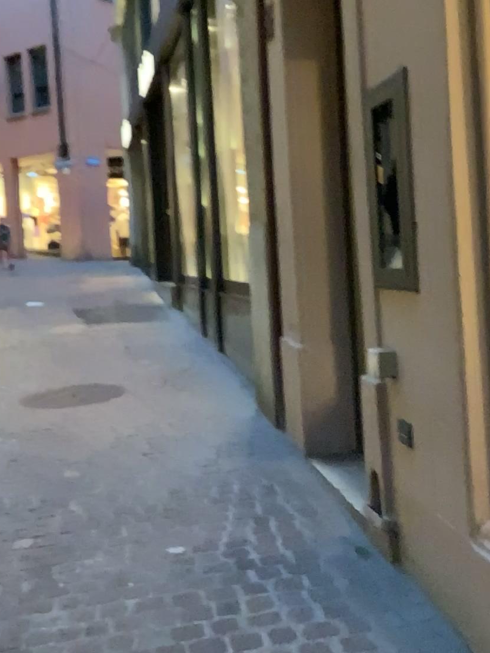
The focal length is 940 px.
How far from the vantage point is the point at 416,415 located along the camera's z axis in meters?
2.82

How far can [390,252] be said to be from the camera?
288cm

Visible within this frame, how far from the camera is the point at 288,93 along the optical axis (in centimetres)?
448

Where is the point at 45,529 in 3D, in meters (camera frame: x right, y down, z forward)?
(-0.79, 0.81, 3.76)

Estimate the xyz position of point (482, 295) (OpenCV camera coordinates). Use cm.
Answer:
(62, -8, 245)

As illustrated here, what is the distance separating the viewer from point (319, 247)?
4.53 metres

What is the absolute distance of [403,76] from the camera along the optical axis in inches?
105

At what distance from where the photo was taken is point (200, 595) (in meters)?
3.02

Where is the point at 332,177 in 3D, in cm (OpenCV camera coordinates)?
(40, -68, 426)

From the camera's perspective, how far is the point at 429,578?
9.43ft

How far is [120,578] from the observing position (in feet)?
10.5

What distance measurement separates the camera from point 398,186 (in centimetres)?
276
